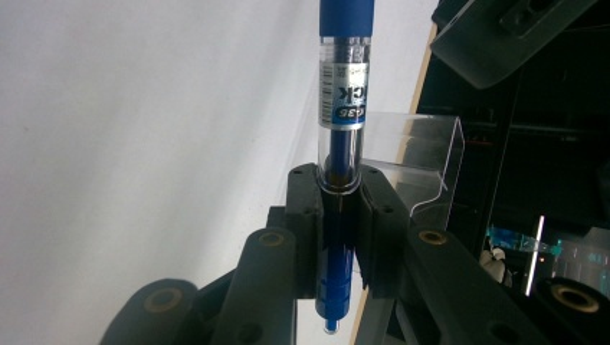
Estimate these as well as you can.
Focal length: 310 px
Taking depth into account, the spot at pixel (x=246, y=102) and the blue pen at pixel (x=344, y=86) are 0.12 m apart.
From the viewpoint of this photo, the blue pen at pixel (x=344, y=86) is 0.08 m away.
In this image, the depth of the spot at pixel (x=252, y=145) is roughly 0.20 m.
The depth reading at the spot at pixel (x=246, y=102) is 0.19 m.
